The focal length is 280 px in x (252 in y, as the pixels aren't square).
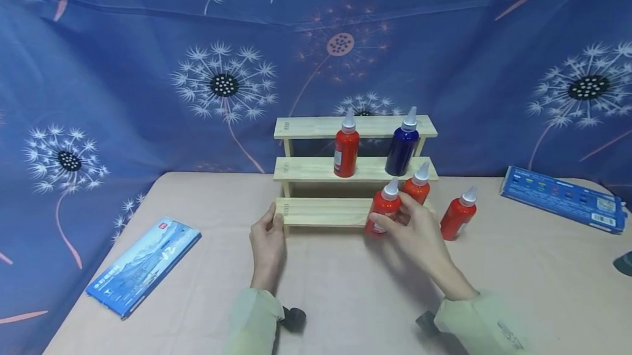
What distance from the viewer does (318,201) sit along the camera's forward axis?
57.8cm

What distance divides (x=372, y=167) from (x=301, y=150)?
0.593 ft

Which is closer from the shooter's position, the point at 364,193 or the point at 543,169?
the point at 364,193

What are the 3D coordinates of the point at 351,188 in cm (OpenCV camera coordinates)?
(7.1, 2.4, 59.9)

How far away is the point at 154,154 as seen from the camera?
625 millimetres

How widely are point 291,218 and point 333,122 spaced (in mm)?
223

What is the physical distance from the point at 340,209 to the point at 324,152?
0.17m

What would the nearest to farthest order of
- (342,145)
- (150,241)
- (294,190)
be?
1. (342,145)
2. (150,241)
3. (294,190)

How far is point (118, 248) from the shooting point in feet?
1.73

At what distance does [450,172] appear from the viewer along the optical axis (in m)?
0.72

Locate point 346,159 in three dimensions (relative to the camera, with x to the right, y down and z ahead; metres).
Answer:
(0.051, -0.034, 0.496)

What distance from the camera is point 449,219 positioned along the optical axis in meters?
0.54

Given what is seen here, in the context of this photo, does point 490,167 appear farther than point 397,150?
Yes

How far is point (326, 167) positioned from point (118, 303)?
1.429 ft

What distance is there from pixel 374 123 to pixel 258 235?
1.013 feet

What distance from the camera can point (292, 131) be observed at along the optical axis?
0.54 metres

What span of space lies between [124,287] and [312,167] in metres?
0.40

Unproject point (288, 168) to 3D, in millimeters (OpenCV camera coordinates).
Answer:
(-54, -20, 545)

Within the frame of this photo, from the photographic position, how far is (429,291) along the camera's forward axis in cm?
49.8

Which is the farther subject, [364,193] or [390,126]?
[364,193]

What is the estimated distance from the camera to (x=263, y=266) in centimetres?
43.4

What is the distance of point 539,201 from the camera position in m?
0.62

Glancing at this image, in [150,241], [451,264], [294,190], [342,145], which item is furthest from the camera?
[294,190]
